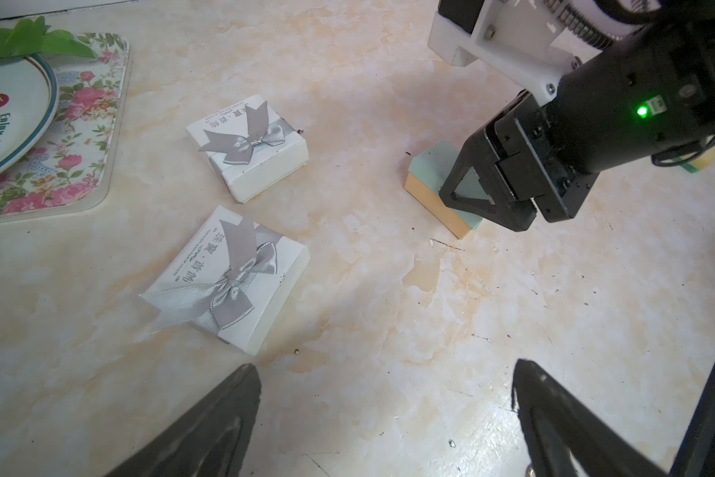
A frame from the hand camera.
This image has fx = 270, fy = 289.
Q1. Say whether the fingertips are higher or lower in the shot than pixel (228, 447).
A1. Higher.

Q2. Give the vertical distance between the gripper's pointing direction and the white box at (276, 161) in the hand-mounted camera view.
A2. 31 millimeters up.

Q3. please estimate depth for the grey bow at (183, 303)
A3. 161 millimeters.

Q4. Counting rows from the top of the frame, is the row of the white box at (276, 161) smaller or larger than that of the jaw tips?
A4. Smaller.

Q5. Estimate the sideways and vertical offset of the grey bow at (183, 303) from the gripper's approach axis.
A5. 121 millimeters left, then 23 millimeters down.

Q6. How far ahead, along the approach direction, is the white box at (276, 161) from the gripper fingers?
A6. 171 millimeters.

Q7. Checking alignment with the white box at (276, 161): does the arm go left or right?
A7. Left.

